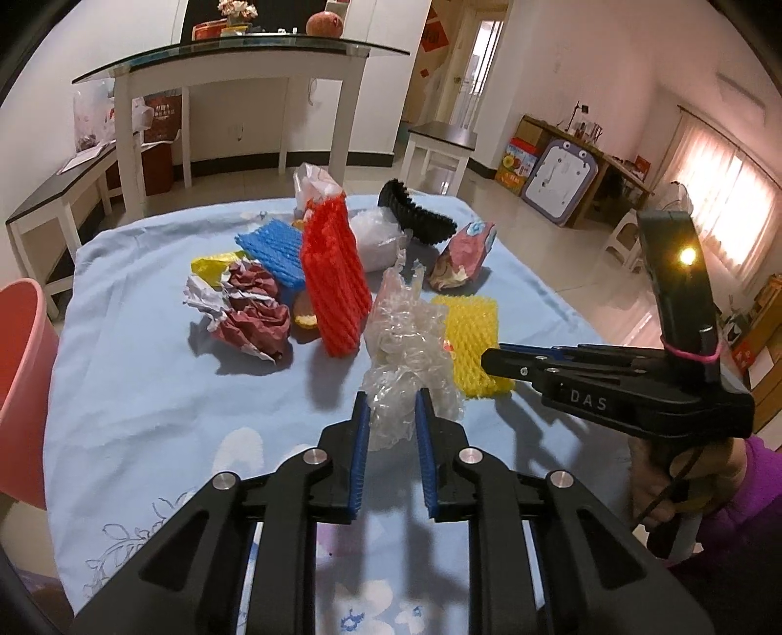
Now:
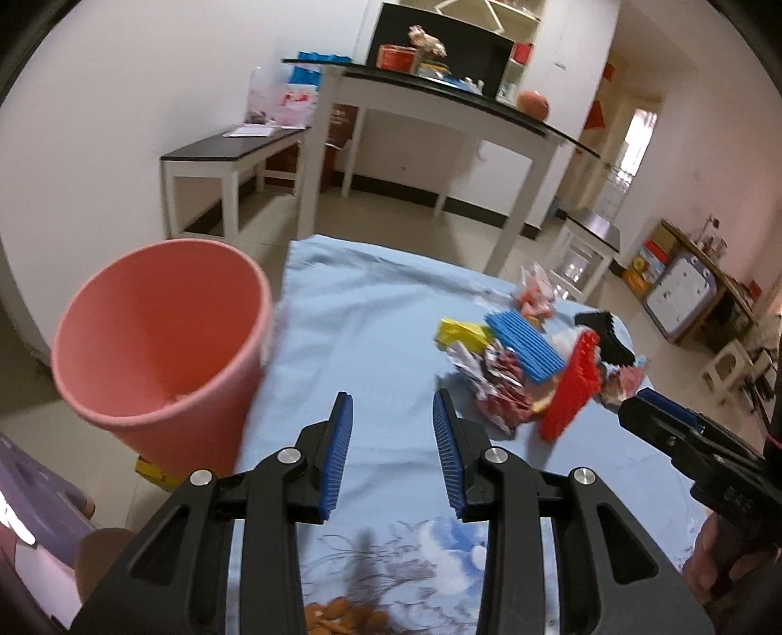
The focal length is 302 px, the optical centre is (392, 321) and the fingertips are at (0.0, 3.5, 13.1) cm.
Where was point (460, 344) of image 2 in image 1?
[193, 277]
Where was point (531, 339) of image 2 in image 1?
[290, 243]
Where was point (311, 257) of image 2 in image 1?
[89, 256]
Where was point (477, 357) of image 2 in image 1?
[220, 285]
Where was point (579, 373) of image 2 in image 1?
[308, 252]
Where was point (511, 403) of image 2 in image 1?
[255, 323]
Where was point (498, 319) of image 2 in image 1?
[251, 235]
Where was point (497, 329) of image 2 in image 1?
[246, 246]
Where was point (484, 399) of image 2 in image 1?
[216, 328]
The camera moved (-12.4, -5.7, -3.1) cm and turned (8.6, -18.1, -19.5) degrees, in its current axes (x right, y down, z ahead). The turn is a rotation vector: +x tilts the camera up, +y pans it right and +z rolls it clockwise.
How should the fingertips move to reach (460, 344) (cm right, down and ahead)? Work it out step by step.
In image 1: (193, 277)
Lens distortion: too large to triangulate
Depth by eye ~ 24.8 cm
Right of the camera = (x - centre x) * depth / focal length = (460 - 392) * 24.8 / 302 = 5.6 cm
Down from the camera = (y - centre y) * depth / focal length = (344 - 321) * 24.8 / 302 = 1.9 cm
From the fingertips = (right, down, depth) - fingertips = (5.6, 1.9, 24.8) - (0.0, 3.5, 13.1) = (5.6, -1.6, 11.7) cm
Would the fingertips close on that exact spot? no
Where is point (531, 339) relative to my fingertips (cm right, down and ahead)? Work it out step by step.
In image 1: (290, 243)
Lens distortion: too large to triangulate
Depth by eye ~ 27.3 cm
Right of the camera ~ 13.5 cm
Down from the camera ~ 1.8 cm
From the fingertips = (right, down, depth) - fingertips = (13.5, 1.8, 27.3) - (0.0, 3.5, 13.1) = (13.5, -1.7, 14.2) cm
Would the fingertips close on that exact spot? no
